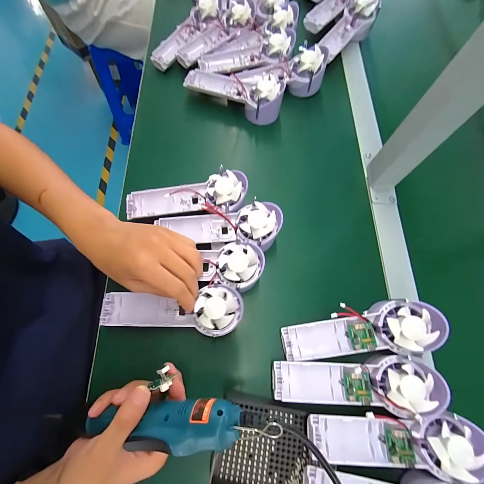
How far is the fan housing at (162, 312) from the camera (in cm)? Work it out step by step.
Opposite edges: (100, 311), (242, 310)
Real size ≈ 17.9 cm
Size in pixels = √((242 − 100)² + (311 − 310)²) = 142 px
Focal length ≈ 230 px
Distance from the camera = focal length × real size ÷ size in pixels = 230 × 17.9 ÷ 142 = 29.0 cm
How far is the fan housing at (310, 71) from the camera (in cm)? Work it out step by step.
Opposite edges: (315, 44), (305, 97)
Real size ≈ 10.0 cm
Size in pixels = √((315 − 305)² + (97 − 44)²) = 54 px
Distance from the camera = focal length × real size ÷ size in pixels = 230 × 10.0 ÷ 54 = 42.6 cm
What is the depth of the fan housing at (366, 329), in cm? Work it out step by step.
Opposite edges: (280, 334), (449, 324)
Real size ≈ 20.7 cm
Size in pixels = √((449 − 280)² + (334 − 324)²) = 169 px
Distance from the camera = focal length × real size ÷ size in pixels = 230 × 20.7 ÷ 169 = 28.2 cm
